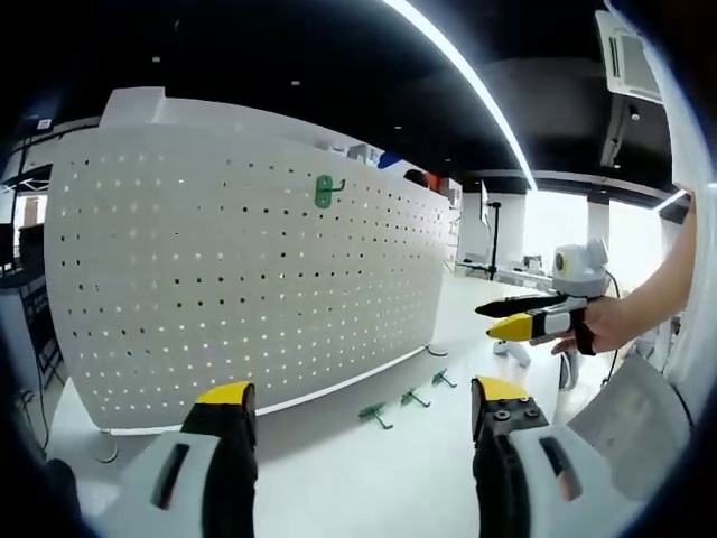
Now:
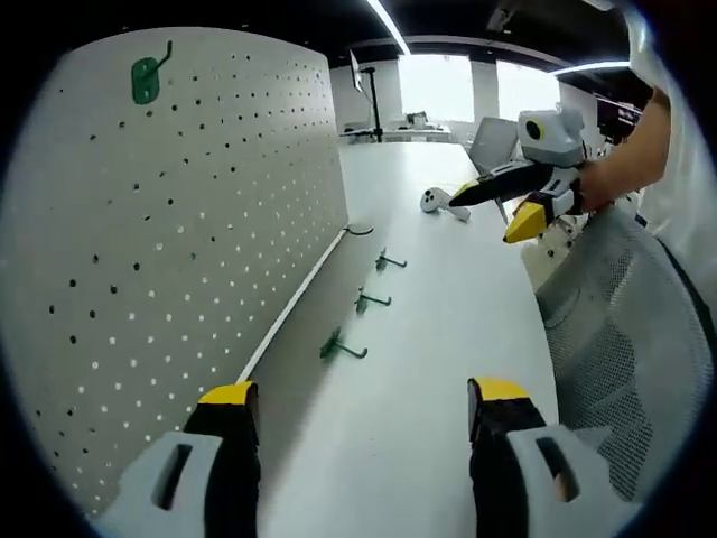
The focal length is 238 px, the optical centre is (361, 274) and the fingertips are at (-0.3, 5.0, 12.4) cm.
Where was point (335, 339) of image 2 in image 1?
[375, 410]
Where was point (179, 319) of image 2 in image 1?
[269, 343]
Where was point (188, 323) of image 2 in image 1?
[273, 348]
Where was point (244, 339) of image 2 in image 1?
[302, 381]
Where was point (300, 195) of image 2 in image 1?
[400, 307]
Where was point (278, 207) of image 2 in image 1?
[380, 310]
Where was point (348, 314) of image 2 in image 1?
[394, 400]
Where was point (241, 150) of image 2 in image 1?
[369, 261]
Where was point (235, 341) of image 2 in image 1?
[295, 379]
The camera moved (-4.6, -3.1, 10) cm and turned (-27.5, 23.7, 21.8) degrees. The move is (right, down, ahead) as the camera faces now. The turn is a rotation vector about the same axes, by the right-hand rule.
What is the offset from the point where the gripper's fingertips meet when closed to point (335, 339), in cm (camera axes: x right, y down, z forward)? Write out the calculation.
Same point in image 1: (375, 410)
Lens distortion: too large to triangulate
Estimated depth ~ 27.1 cm
Right of the camera ~ -3.1 cm
Down from the camera ~ 7.7 cm
From the fingertips = (right, down, depth) - fingertips = (-3.1, 7.7, 27.1) - (-0.3, 5.0, 12.4) = (-2.8, 2.7, 14.7) cm
Between the fingers? no
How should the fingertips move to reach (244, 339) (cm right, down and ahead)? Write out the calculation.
Same point in image 1: (302, 381)
Lens distortion: too large to triangulate
Estimated depth ~ 23.9 cm
Right of the camera ~ -13.3 cm
Down from the camera ~ 7.4 cm
From the fingertips = (right, down, depth) - fingertips = (-13.3, 7.4, 23.9) - (-0.3, 5.0, 12.4) = (-13.0, 2.4, 11.5) cm
Between the fingers? no
